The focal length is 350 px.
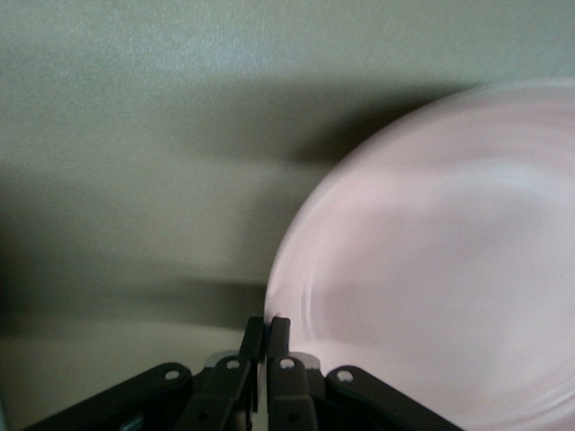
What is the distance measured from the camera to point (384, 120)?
0.143 metres

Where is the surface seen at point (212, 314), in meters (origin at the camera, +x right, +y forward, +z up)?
(-0.040, 0.178, -0.049)

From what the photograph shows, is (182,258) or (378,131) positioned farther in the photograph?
(182,258)

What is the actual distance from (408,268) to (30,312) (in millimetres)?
193

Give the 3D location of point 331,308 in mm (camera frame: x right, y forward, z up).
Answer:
(20, 172, -44)

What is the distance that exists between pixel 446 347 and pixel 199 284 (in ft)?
0.438

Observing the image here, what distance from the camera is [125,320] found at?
7.06 inches

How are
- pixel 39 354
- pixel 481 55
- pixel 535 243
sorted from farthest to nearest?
pixel 39 354, pixel 535 243, pixel 481 55

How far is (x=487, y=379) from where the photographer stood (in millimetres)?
190

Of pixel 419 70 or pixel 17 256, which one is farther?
pixel 17 256

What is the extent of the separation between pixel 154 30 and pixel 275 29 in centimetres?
4.6

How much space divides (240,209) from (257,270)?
3.2 centimetres

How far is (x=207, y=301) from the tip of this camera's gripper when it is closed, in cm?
3.9

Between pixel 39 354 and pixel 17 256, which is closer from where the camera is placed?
pixel 17 256

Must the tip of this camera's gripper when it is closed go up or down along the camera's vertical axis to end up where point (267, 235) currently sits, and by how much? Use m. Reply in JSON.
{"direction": "up", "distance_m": 0.055}

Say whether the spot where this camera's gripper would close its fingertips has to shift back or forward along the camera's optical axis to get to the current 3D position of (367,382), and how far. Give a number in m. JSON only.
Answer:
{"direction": "back", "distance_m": 0.057}

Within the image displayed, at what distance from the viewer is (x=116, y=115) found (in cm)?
14.3

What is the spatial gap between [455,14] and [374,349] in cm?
15.6

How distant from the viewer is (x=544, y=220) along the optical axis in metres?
0.157

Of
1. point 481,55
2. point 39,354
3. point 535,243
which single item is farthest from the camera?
point 39,354

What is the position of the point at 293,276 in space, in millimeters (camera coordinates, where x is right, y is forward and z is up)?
(1, 157, -25)

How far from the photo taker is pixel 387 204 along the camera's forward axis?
6.03 inches

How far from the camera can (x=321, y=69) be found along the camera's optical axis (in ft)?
0.447

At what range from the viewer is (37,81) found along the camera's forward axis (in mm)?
138

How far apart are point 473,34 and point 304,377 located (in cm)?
13.9

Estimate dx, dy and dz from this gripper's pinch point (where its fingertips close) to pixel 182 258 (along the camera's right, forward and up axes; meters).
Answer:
(-0.041, 0.002, 0.044)

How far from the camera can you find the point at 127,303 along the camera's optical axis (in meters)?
0.176
